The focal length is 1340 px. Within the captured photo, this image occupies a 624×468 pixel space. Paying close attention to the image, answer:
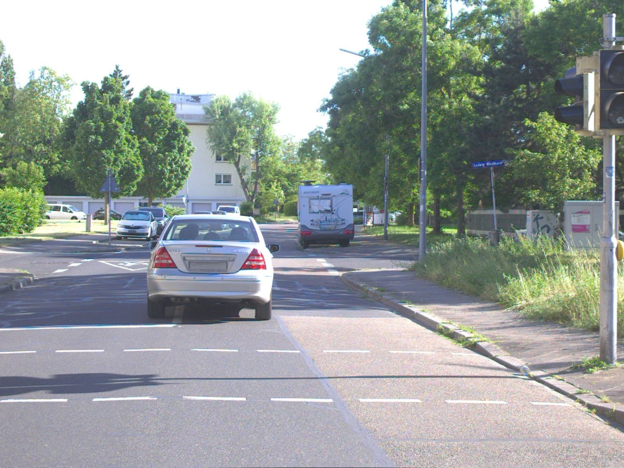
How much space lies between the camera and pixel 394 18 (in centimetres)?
5400

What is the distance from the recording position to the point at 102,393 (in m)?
11.0

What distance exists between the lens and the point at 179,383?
459 inches

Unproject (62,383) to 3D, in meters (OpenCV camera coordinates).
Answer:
(-2.20, 1.31, 11.77)

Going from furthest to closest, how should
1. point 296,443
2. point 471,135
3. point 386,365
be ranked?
point 471,135 > point 386,365 > point 296,443

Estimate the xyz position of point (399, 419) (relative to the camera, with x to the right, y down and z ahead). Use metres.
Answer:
(0.65, 1.36, 9.92)

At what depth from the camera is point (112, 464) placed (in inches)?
317

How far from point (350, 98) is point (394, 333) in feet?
132

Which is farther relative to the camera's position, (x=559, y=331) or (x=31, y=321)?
(x=31, y=321)

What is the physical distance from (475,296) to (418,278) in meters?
6.03

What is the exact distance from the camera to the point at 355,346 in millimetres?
15193

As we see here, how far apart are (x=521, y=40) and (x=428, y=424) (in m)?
40.0

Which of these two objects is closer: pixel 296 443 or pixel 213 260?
pixel 296 443

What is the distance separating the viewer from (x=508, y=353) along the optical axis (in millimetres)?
14749

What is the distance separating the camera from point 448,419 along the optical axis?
10012mm

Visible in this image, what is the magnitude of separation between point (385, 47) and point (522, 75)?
6.29 m

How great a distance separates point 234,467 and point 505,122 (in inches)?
1739

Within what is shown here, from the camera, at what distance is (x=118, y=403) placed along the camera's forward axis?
412 inches

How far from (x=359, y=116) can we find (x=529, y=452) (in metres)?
50.2

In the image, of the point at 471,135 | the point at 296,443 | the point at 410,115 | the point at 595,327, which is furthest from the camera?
the point at 410,115

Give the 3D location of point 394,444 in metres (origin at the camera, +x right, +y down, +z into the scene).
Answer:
(0.55, 1.40, 8.92)

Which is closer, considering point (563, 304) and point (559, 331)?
point (559, 331)

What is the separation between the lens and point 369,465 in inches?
322
